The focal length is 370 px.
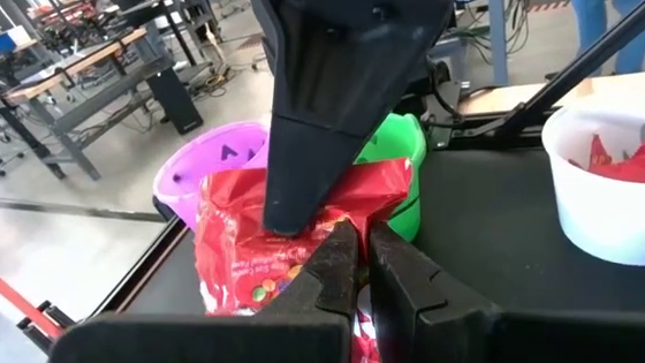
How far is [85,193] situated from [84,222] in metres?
0.534

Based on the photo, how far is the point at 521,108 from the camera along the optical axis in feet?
1.652

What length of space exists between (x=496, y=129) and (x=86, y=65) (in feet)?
11.390

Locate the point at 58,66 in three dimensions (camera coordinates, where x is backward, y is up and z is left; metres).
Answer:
(-3.000, 0.932, 2.136)

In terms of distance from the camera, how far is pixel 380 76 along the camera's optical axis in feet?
0.355

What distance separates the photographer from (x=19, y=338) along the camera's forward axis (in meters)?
1.960

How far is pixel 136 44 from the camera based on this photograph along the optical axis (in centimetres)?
350.0

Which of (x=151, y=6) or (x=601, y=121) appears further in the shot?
(x=151, y=6)

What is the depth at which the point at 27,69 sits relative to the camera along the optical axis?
3.074 metres

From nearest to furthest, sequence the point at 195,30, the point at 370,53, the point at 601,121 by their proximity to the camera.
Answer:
the point at 370,53 < the point at 601,121 < the point at 195,30

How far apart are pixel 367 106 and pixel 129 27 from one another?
4.501 metres

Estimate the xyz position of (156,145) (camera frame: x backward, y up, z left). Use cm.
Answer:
(-344.4, 33.0, 153.4)

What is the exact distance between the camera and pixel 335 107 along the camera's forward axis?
0.111 meters

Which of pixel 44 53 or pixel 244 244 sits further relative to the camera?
pixel 44 53

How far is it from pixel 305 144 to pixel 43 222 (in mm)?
3616

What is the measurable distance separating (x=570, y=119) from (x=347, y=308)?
1.387 ft

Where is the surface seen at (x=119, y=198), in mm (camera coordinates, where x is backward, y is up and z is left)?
(-2844, -131, 1546)

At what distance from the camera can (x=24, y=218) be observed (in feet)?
10.264

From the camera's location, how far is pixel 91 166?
3.292 metres

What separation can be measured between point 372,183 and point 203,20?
557.9cm

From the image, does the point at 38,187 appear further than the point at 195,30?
No

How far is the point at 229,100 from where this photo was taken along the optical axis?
3733 millimetres

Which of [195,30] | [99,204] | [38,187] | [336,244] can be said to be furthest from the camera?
[195,30]
